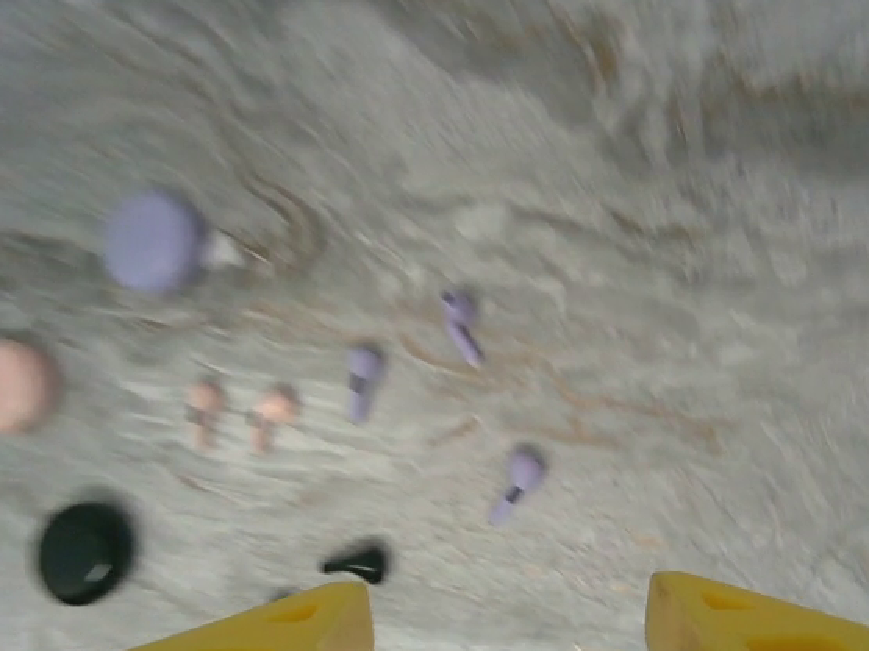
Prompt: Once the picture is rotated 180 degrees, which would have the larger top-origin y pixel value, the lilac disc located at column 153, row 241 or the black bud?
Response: the lilac disc

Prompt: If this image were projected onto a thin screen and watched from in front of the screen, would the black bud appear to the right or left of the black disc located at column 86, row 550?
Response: right

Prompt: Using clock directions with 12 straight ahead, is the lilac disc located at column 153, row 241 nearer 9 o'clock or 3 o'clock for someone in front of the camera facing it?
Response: 3 o'clock

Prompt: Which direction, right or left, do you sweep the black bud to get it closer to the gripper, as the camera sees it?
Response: right

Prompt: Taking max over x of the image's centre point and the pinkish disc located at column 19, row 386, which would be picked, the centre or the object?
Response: the centre

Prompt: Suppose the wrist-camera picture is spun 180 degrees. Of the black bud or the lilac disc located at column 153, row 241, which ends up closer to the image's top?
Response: the black bud

